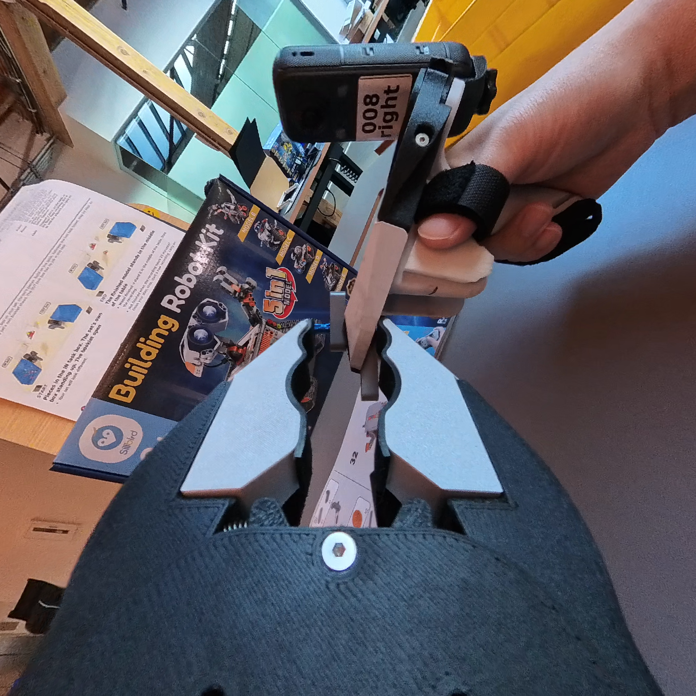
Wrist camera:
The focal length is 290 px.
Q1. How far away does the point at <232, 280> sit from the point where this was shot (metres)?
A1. That's 0.321m.

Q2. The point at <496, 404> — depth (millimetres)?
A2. Around 195mm.

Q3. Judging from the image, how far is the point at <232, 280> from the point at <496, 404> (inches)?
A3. Looks like 11.1in.

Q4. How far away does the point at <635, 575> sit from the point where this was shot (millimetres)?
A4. The point at <635, 575> sits about 118mm away.

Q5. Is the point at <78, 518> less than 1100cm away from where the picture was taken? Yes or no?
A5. Yes.

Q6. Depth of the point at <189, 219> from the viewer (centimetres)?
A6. It's roughly 420.7cm from the lens.

